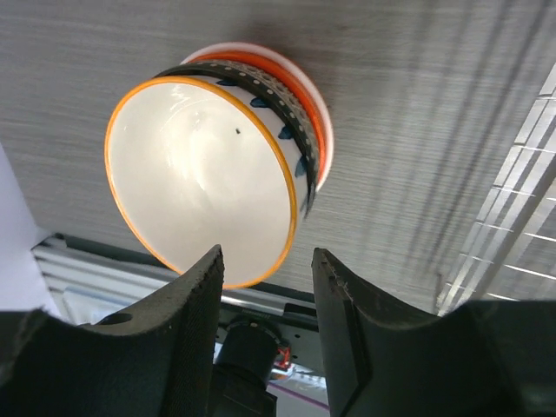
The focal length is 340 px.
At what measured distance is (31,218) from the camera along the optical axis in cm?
42.8

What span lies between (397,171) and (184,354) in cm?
22.5

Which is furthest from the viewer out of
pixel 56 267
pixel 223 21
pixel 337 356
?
pixel 56 267

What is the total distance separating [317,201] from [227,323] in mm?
201

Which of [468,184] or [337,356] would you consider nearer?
[337,356]

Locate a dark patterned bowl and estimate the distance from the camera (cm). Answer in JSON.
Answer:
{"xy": [283, 100], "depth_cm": 16.2}

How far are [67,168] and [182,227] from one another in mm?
229

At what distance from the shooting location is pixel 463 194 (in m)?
0.256

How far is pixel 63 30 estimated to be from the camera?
26.9 centimetres

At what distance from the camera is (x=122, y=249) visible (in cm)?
41.0

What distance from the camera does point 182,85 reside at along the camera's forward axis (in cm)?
14.6

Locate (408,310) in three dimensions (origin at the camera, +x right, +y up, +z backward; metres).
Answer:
(0.030, -0.023, -0.079)

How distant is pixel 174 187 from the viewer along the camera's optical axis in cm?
19.4

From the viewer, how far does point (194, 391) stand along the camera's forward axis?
8.5 centimetres

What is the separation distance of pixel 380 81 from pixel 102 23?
21.3 centimetres

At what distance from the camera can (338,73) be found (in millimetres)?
234

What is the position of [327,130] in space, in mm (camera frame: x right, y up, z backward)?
(29, 47, -203)

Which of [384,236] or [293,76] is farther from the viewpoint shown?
[384,236]
